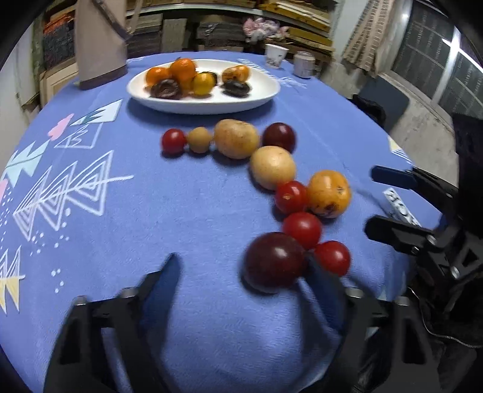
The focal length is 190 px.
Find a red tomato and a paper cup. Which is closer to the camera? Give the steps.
Red tomato: at (304, 227), depth: about 12.4 cm
Paper cup: at (275, 53), depth: about 45.0 cm
Comparison: 12.4 < 45.0
Closer to the camera: red tomato
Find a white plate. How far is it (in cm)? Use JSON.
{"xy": [265, 88], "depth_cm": 29.0}
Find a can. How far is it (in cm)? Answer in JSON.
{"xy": [304, 60], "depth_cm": 42.8}
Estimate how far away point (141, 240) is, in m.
0.123
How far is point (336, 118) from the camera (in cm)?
32.2
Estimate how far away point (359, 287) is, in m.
0.124
